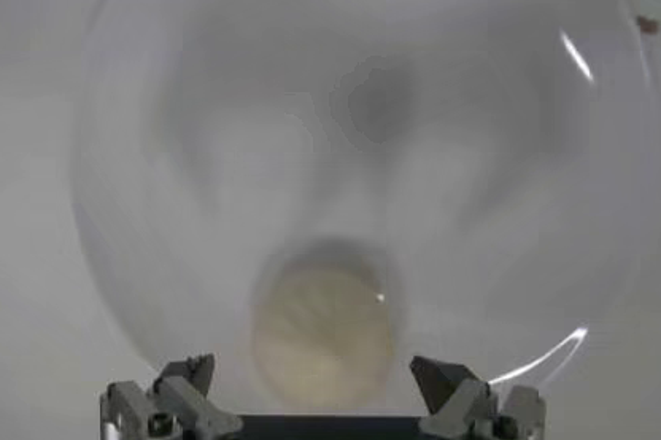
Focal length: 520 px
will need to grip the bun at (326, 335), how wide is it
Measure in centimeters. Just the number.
8.5
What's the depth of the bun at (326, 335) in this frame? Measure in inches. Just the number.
12.2
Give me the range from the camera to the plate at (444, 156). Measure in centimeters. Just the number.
29.8
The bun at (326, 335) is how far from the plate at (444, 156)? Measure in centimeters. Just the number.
12.5
